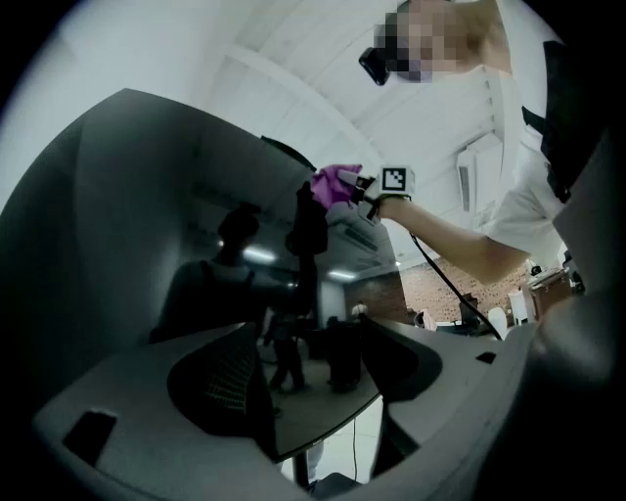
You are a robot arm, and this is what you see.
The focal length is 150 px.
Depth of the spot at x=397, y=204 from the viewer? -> around 30.1cm
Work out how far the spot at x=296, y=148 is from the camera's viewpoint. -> around 148.3cm
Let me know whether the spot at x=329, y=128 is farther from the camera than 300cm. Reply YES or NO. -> NO
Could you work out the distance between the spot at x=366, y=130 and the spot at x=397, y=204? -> around 159.4cm
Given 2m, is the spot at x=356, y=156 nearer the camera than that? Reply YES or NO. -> YES
